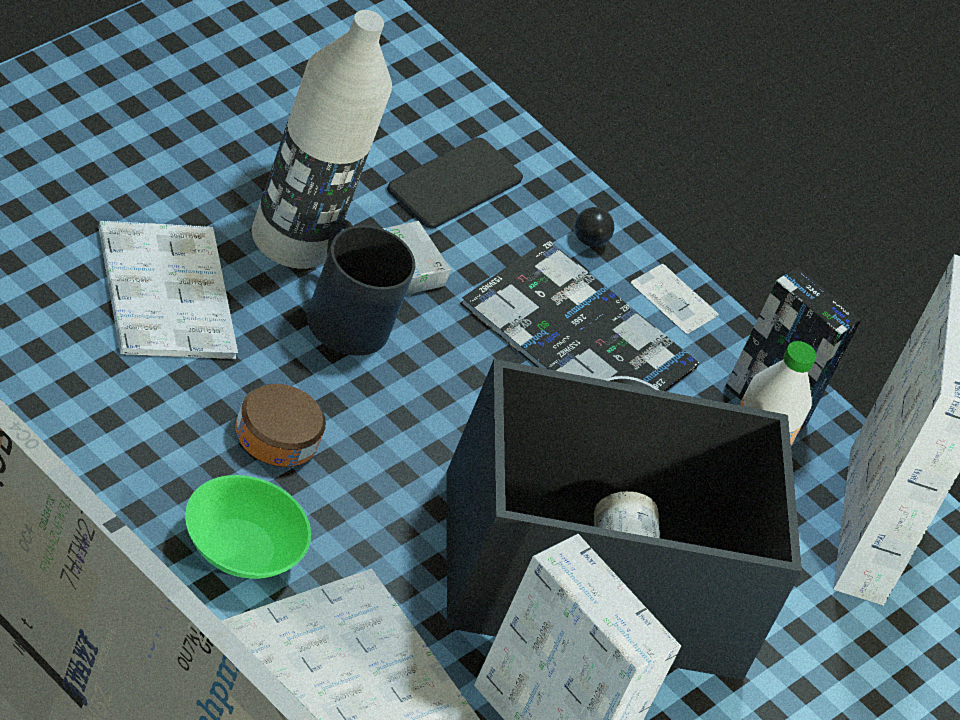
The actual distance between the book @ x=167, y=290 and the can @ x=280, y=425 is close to 0.21 m.
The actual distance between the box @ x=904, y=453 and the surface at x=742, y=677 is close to 0.27 m.
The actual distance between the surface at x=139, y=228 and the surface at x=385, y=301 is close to 0.27 m.
